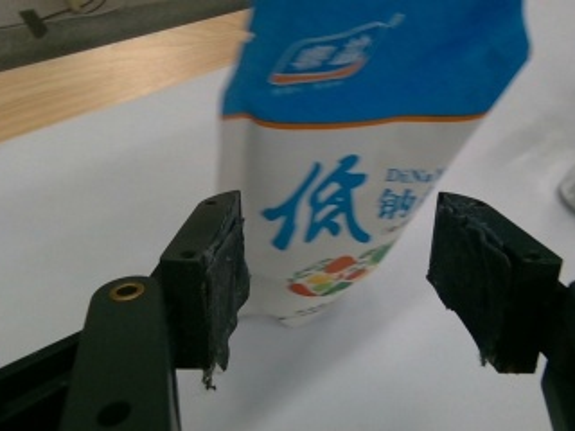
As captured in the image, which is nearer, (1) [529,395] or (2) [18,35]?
(1) [529,395]

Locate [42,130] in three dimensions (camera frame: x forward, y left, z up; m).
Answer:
(0.259, 0.160, 0.056)

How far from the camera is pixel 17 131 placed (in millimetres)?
279

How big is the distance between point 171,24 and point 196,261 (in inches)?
61.65

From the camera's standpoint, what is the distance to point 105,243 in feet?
0.73

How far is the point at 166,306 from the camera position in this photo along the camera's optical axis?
0.07 meters

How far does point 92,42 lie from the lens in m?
1.30

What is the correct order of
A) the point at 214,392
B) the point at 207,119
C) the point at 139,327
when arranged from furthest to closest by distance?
the point at 207,119 → the point at 214,392 → the point at 139,327

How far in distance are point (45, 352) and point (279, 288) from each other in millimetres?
113

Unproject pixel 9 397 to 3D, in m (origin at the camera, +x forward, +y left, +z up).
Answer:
(0.063, 0.044, -0.029)

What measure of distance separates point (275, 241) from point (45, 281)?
13.8 cm

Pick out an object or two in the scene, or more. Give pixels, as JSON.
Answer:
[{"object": "blue-and-white pouch", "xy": [351, 153]}]

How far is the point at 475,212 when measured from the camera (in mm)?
89

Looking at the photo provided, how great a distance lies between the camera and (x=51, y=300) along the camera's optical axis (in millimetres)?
203

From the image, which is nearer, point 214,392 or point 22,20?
point 214,392

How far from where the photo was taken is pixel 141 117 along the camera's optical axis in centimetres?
27.7

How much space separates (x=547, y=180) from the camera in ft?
1.02

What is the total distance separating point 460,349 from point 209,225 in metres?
0.20
